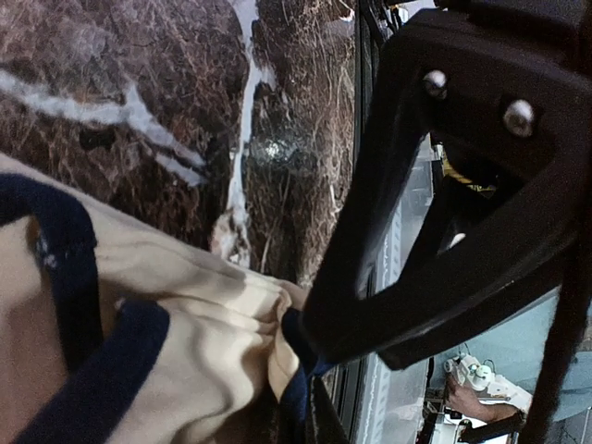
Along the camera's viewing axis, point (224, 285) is 8.2 centimetres out.
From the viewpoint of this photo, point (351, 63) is 20.5 centimetres away.
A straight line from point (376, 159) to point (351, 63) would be 17.0 centimetres long.
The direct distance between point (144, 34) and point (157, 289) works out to 6.2 centimetres.
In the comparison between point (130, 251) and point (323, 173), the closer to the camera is point (130, 251).
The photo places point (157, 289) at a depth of 6.4 centimetres.
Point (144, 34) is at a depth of 6.4 centimetres.
